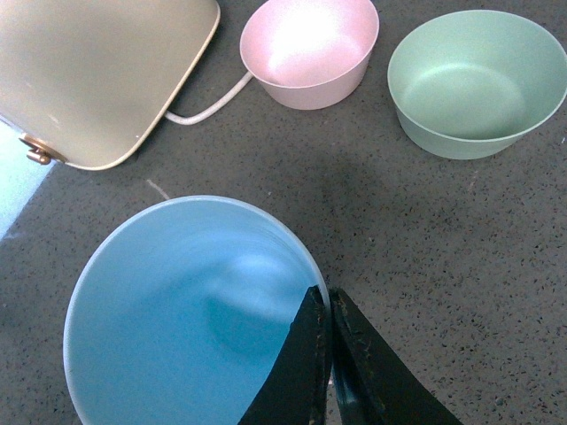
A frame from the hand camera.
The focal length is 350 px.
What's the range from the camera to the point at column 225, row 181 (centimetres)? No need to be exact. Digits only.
32
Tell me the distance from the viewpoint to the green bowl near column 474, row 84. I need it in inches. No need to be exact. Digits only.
11
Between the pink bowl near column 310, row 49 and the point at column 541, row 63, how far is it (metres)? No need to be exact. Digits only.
0.19
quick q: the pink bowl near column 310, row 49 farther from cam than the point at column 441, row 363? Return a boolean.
true
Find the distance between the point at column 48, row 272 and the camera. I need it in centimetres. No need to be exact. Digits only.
33
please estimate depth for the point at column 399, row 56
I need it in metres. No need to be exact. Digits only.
0.27
